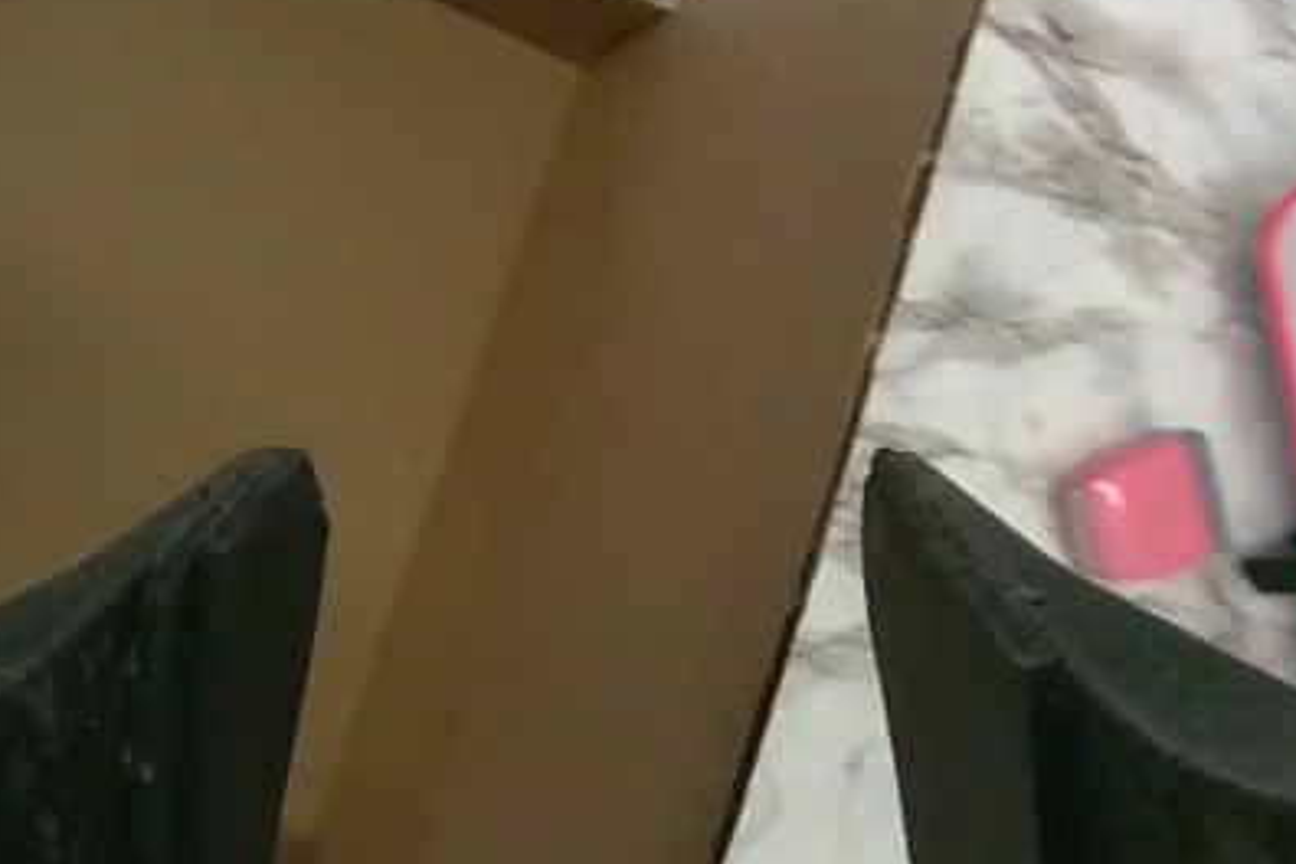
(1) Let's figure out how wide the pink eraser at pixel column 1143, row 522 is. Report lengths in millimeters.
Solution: 52 millimeters
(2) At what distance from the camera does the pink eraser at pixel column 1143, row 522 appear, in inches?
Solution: Approximately 19 inches.
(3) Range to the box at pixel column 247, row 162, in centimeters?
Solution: Approximately 39 centimeters.
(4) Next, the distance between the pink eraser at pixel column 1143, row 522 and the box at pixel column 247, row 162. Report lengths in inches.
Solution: Looks like 12 inches.
